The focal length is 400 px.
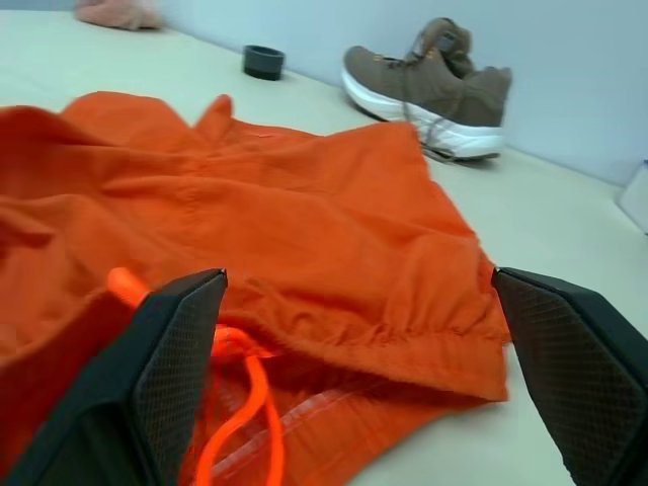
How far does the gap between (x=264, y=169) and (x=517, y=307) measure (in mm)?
242

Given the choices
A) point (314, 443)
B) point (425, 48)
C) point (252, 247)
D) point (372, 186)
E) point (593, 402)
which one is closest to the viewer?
point (593, 402)

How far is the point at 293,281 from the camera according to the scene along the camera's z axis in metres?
0.201

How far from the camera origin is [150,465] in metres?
0.062

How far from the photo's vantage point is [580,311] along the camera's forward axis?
0.071m

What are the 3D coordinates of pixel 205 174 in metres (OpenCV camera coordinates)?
(-0.078, -0.047, 0.275)

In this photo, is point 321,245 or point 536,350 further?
point 321,245

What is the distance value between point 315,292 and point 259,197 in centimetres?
7.6

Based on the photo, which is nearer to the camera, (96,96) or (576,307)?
(576,307)

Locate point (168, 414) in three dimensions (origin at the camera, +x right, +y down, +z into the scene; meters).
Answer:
(-0.025, 0.029, 0.068)

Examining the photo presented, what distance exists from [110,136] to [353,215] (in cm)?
18.3

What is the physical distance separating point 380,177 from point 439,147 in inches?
7.17

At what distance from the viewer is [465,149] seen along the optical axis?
0.462m

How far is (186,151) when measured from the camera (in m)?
0.291

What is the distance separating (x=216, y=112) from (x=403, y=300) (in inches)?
10.03

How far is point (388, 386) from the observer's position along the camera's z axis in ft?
0.550

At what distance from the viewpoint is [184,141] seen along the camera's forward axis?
0.296m

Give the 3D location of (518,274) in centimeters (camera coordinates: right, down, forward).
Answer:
(4.7, 0.8, 9.3)

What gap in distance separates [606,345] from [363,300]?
136mm

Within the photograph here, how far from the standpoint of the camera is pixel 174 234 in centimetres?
22.2

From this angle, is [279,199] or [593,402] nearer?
[593,402]

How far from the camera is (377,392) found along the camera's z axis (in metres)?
0.165

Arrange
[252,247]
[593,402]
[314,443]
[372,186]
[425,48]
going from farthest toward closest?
[425,48], [372,186], [252,247], [314,443], [593,402]
